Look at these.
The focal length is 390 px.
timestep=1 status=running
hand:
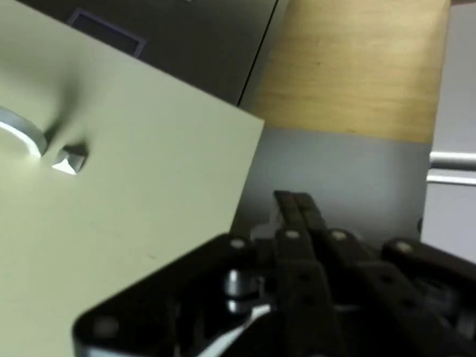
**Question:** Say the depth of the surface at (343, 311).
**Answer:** 9.8 cm

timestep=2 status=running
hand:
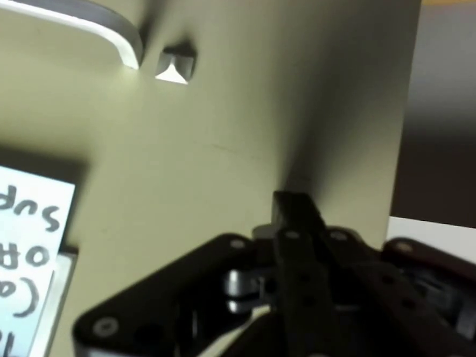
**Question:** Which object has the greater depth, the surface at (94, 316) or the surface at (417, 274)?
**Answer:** The surface at (417, 274)

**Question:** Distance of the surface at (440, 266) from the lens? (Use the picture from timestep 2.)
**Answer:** 11.4 cm

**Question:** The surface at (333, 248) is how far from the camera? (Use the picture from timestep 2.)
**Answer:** 12.3 cm

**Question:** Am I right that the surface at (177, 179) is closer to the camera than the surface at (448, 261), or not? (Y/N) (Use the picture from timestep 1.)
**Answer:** N

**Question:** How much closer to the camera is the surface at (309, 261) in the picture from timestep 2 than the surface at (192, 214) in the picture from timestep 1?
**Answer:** 16.0 cm

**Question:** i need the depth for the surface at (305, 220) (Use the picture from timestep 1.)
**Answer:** 14.1 cm

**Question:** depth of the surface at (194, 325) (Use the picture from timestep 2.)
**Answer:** 10.4 cm

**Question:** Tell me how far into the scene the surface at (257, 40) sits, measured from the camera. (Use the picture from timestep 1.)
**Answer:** 46.0 cm

